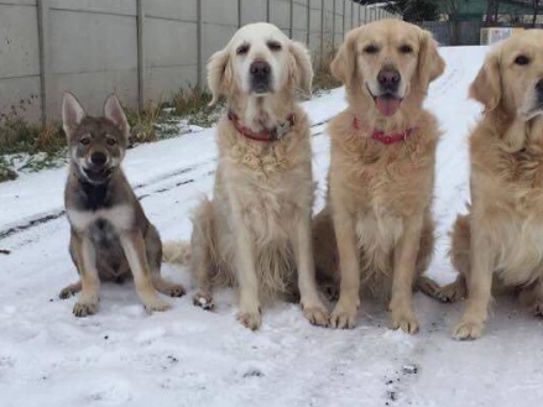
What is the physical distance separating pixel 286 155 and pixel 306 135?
0.71 ft

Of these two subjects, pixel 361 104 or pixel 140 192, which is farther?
pixel 140 192

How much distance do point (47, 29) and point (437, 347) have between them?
682 cm

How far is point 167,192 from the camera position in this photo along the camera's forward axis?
6184 millimetres

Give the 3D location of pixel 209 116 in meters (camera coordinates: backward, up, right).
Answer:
(-11.10, 1.47, -1.05)

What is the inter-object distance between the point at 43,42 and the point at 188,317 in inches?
228

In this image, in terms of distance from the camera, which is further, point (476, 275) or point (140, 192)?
point (140, 192)

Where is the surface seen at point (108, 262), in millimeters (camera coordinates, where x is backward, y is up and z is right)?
(-3917, -352, -969)

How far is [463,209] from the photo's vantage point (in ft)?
17.6

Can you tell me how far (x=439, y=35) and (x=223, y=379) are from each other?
52236mm

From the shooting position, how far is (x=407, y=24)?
368 cm

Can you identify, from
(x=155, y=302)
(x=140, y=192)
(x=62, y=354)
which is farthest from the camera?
(x=140, y=192)

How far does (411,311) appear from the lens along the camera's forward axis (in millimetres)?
3505

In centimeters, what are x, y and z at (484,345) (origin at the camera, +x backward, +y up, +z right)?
(-322, -71, 106)

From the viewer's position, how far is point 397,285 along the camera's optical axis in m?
3.58

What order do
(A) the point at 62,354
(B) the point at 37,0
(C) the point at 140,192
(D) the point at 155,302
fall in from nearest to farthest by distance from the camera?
(A) the point at 62,354 → (D) the point at 155,302 → (C) the point at 140,192 → (B) the point at 37,0

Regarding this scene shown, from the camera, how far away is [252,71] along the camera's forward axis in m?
3.56

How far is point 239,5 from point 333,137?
12.0 m

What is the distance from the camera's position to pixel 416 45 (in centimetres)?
356

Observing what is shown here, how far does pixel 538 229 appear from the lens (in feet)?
10.6

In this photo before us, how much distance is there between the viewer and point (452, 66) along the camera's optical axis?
933 inches

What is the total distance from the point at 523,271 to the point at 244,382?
1.62 meters

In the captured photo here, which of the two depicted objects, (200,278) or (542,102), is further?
(200,278)
